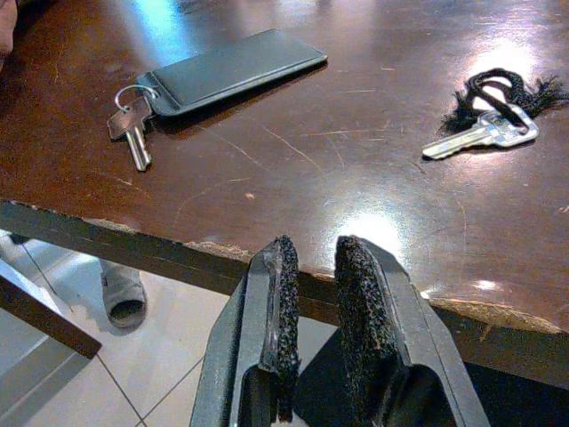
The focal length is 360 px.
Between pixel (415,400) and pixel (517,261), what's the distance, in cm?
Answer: 7.2
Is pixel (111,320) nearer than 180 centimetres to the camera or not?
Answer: yes
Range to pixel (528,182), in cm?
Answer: 13.7
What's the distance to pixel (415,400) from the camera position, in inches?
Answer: 2.7
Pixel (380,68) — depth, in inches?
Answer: 8.1
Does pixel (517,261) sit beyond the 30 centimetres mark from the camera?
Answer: no
